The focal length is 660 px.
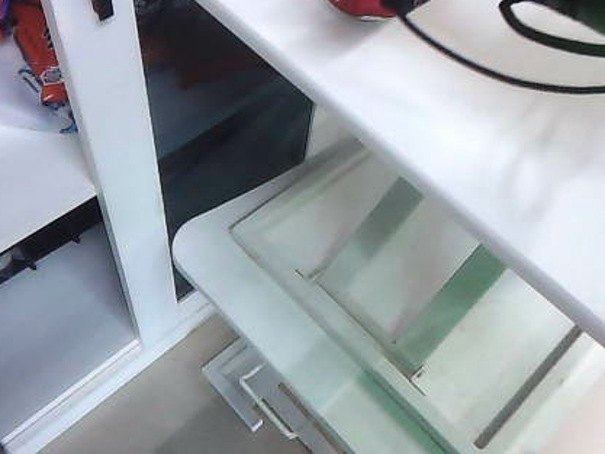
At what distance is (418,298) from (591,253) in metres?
0.42

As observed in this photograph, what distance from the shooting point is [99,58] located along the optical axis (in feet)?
1.85

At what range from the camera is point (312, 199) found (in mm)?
848

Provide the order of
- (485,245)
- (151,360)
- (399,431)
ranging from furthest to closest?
(151,360), (399,431), (485,245)

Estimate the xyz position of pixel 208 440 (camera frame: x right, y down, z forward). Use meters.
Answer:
(-0.151, 0.344, 1.080)

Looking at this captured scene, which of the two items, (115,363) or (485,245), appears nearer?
(485,245)

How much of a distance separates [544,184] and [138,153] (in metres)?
0.45

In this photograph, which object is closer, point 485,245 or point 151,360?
point 485,245

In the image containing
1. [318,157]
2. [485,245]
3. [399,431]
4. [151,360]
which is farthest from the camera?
[151,360]

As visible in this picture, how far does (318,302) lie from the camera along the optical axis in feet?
2.51

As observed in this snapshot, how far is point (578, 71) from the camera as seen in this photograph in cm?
44.5

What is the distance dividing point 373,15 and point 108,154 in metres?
0.34

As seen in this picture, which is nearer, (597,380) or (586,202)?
(586,202)

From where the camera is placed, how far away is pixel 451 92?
42.2 cm

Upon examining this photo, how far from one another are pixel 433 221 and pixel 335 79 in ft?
1.46

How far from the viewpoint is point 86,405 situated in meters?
1.06

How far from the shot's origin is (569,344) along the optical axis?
0.76m

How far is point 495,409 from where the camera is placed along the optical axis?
0.72m

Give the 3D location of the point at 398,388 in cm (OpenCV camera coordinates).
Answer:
(10.3, 17.3, 71.0)

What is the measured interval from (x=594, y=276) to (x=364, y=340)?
1.341ft

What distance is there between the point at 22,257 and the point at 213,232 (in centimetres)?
43.8

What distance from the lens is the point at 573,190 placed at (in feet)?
1.27

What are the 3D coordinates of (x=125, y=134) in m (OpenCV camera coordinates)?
(-0.176, -0.093, 0.661)
